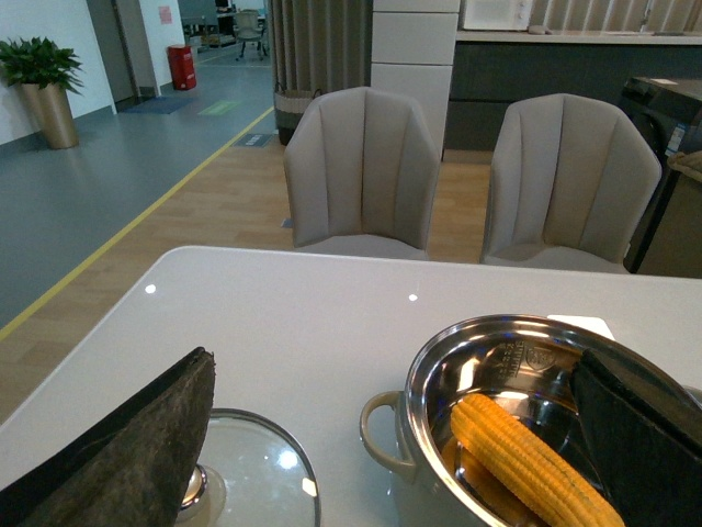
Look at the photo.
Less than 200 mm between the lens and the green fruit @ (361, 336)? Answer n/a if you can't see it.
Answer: n/a
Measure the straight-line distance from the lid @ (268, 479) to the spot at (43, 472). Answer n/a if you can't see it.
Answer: Approximately 425 mm.
